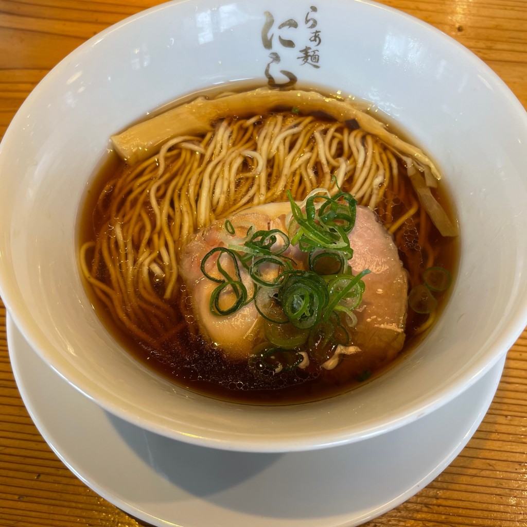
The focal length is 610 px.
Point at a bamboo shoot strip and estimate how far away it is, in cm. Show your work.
Pixel: (248, 106)
Endpoints: (111, 138), (417, 148)
Size in pixels = sqrt((417 - 111)^2 + (148 - 138)^2) = 306 px
Actual size ≈ 11.8 cm
Distance = focal length * actual size / size in pixels = 610 * 11.8 / 306 = 23.5 cm
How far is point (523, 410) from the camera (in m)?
0.20
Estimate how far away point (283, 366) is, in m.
0.20
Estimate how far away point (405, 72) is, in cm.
21.0
